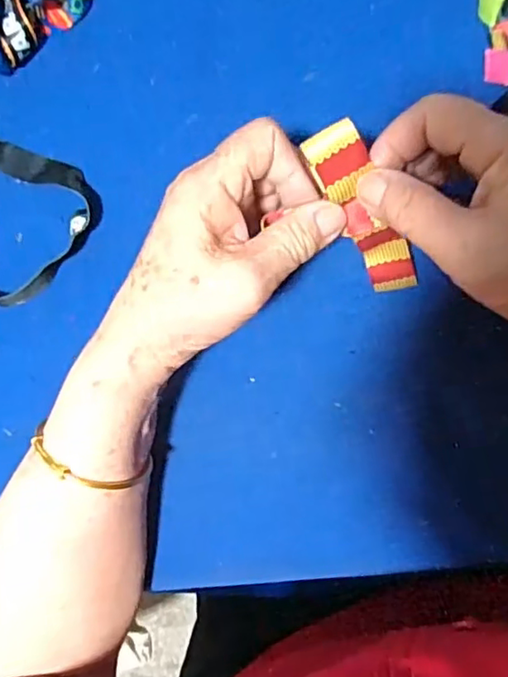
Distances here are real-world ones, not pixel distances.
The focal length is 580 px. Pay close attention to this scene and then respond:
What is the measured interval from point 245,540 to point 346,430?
9.1cm

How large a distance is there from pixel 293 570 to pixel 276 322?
0.494ft

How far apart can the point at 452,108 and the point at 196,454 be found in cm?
23.3

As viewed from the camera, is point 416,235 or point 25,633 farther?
point 25,633

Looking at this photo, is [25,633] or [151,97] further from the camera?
[151,97]

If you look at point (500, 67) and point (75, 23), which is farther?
point (75, 23)

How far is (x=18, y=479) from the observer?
30.8 cm

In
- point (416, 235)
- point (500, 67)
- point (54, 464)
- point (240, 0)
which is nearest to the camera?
point (416, 235)

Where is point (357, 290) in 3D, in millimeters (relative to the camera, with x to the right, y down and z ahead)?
(62, -29, 348)

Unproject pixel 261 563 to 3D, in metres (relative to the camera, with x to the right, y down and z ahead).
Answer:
(0.004, 0.136, 0.349)

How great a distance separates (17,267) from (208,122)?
155 millimetres

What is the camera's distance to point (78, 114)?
14.93 inches

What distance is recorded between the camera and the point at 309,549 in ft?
1.131

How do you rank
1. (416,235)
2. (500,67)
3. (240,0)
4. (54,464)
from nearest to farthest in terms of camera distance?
(416,235) < (54,464) < (500,67) < (240,0)

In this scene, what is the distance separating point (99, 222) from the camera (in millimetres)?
373

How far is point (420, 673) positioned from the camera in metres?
0.261

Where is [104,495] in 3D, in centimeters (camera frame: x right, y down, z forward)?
(-7.8, 8.2, 30.3)

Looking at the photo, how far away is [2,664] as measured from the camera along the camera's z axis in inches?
11.87

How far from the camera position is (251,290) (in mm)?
266

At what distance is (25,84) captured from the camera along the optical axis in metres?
0.385

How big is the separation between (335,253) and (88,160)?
0.167 meters

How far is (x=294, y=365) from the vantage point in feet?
1.162

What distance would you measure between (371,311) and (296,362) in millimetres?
54
